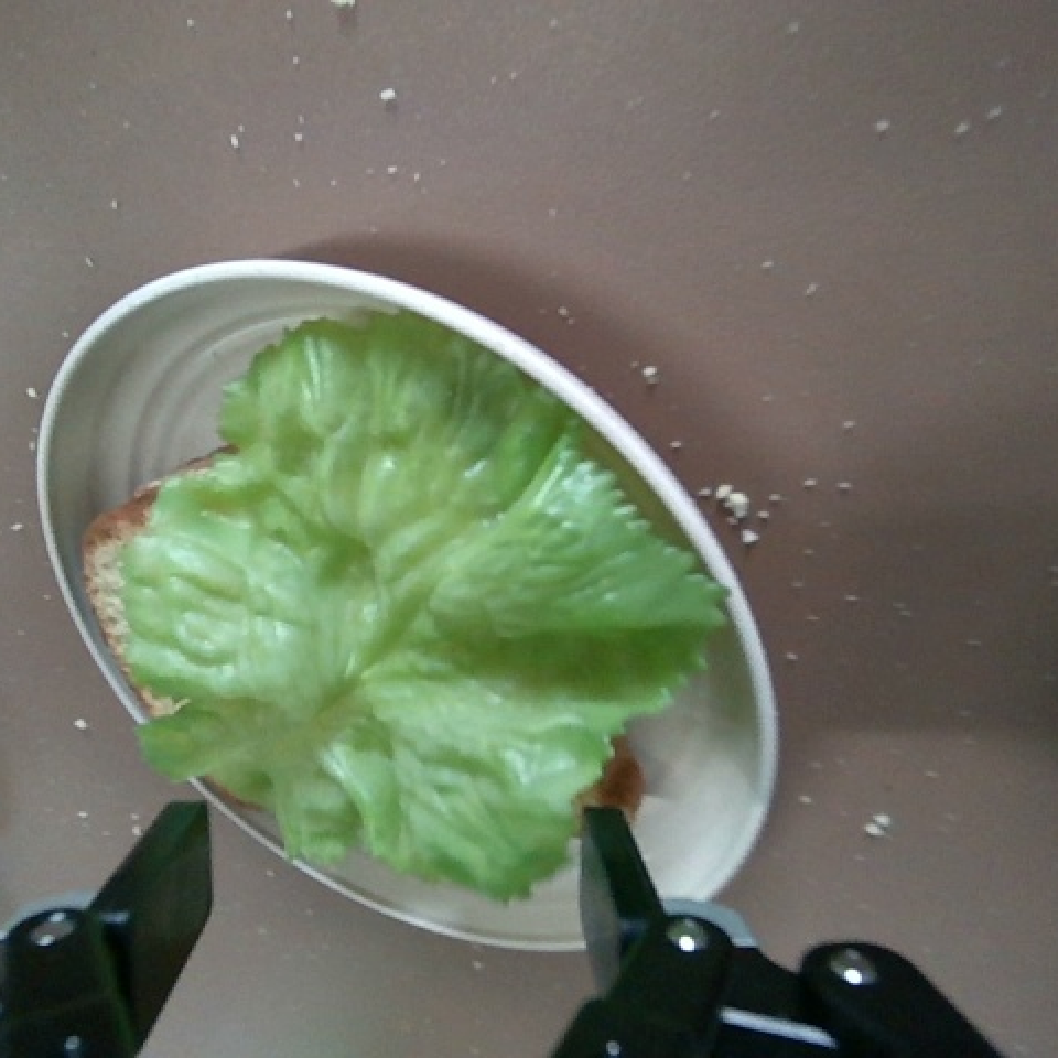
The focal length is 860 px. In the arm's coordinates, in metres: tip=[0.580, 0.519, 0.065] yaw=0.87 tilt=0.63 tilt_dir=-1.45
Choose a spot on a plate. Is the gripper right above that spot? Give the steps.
Plate: at (135, 395)
Where the gripper would land: (440, 781)
Offset right in the image ≈ -0.100 m
Offset up in the image ≈ 0.056 m
Image right, in the arm's axes = (cos(yaw), sin(yaw)) = (cos(0.87), sin(0.87)) = (0.645, 0.764)
Image up, in the arm's axes = (-sin(yaw), cos(yaw)) = (-0.764, 0.645)
Move = offset right × image right + offset up × image up = -0.100 × (0.645, 0.764) + 0.056 × (-0.764, 0.645) = (-0.107, -0.040) m
Goal = tip + move = (0.580, 0.519) + (-0.107, -0.040) = (0.473, 0.479) m
Length of the move = √((-0.107)² + (-0.040)²) = 0.114 m
Lined up (within 0.02 m)? 0.114 ≥ 0.02, so no
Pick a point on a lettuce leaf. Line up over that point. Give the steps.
Lettuce leaf: at (404, 611)
Where the gripper would land: (440, 781)
Offset right in the image ≈ -0.013 m
Offset up in the image ≈ 0.032 m
Image right, in the arm's axes = (cos(yaw), sin(yaw)) = (cos(0.87), sin(0.87)) = (0.645, 0.764)
Image up, in the arm's axes = (-sin(yaw), cos(yaw)) = (-0.764, 0.645)
Move = offset right × image right + offset up × image up = -0.013 × (0.645, 0.764) + 0.032 × (-0.764, 0.645) = (-0.033, 0.011) m
Goal = tip + move = (0.580, 0.519) + (-0.033, 0.011) = (0.547, 0.530) m
Length of the move = √((-0.033)² + 0.011²) = 0.035 m
Already lined up (within 0.02 m)? 0.035 ≥ 0.02, so no
